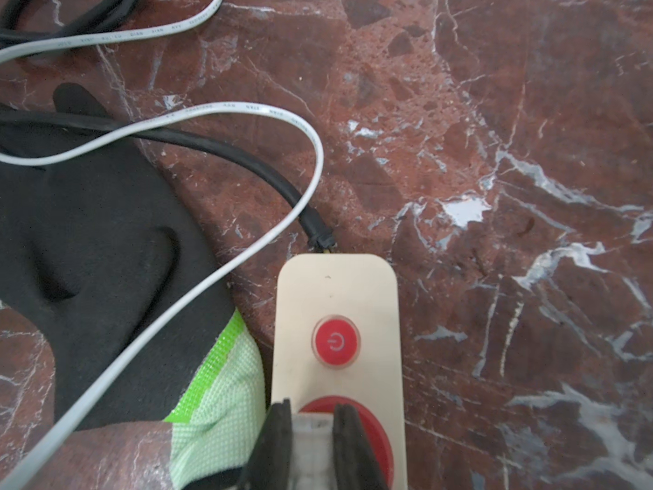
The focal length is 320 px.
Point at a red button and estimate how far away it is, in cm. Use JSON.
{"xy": [336, 336], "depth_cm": 11.2}
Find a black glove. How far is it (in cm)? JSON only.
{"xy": [87, 245], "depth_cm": 15.4}
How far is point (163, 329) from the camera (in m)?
0.14
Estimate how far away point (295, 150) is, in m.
0.17
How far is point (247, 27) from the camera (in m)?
0.20
